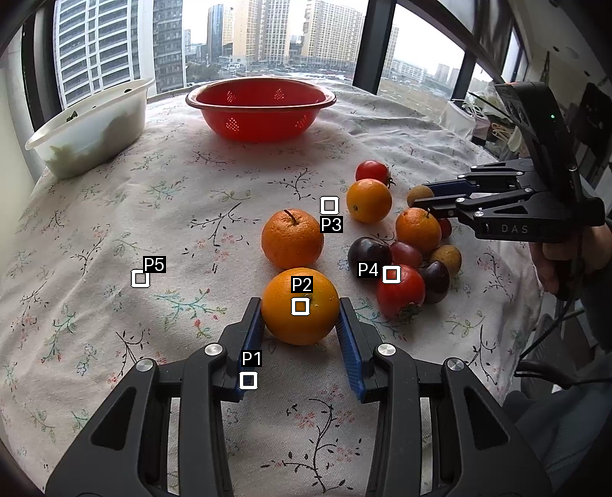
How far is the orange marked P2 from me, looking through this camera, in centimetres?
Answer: Roughly 11 centimetres
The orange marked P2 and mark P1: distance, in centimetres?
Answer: Roughly 4 centimetres
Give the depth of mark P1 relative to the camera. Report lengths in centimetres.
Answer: Roughly 8 centimetres
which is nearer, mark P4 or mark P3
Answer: Mark P4
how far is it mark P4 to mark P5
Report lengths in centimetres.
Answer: Roughly 18 centimetres
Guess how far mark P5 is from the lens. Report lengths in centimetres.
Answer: Roughly 15 centimetres
